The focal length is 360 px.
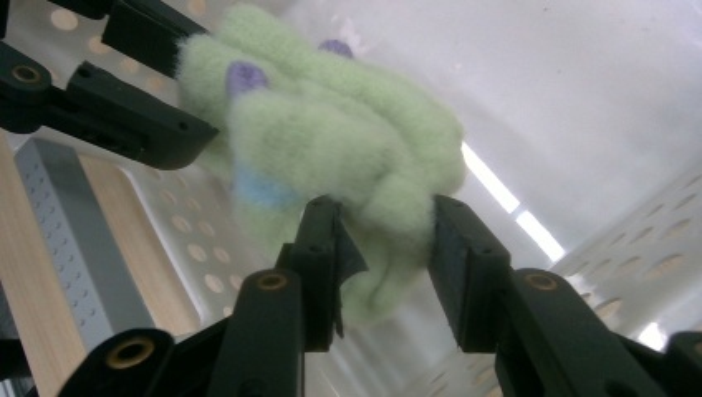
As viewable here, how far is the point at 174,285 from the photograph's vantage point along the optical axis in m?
0.185

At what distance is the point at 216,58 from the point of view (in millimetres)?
105

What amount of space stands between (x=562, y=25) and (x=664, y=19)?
1.50 inches

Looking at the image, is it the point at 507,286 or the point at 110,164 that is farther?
the point at 110,164

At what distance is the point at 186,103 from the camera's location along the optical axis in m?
0.117

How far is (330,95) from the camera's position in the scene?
0.111 meters

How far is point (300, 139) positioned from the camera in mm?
98

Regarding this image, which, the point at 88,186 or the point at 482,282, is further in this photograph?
the point at 88,186

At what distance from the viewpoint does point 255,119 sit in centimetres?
9.7

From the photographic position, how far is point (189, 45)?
0.355ft

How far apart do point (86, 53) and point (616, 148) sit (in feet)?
0.764

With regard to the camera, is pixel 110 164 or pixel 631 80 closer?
pixel 631 80

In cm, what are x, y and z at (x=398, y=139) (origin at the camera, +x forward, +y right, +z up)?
(10.1, 1.3, 1.6)

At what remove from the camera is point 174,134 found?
93 millimetres

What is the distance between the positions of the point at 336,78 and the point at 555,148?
0.099m

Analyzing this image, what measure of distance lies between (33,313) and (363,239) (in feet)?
0.731

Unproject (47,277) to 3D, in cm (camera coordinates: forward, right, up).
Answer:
(21.0, -17.8, -4.6)

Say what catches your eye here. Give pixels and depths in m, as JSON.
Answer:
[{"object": "toy", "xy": [331, 156], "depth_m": 0.095}]
